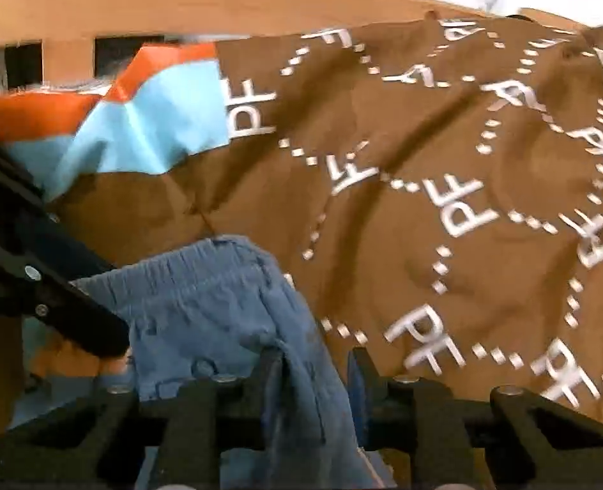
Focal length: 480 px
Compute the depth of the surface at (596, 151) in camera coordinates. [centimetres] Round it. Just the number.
24

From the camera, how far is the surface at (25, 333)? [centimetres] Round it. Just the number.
18

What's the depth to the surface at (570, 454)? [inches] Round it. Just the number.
2

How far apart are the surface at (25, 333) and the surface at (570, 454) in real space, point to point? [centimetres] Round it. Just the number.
20

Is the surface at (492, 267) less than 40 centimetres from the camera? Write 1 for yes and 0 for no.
1

